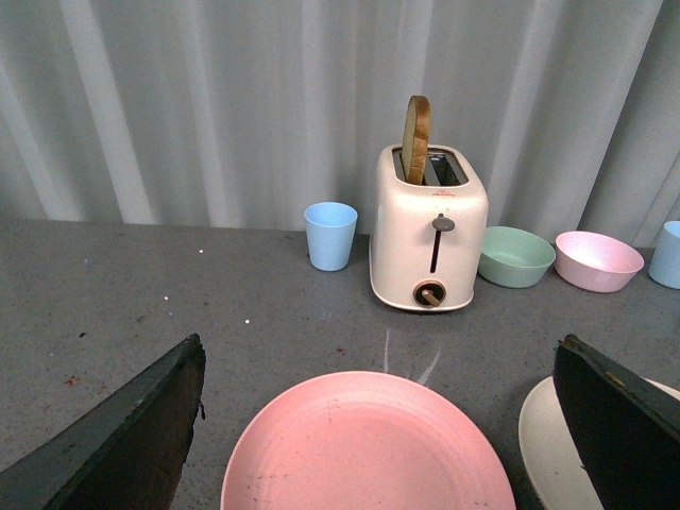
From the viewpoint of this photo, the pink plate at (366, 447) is 0.392 m away.
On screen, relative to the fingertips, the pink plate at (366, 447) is lower.
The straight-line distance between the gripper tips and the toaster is 0.398 m.
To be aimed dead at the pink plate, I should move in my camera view down.
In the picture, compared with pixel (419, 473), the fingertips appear higher.
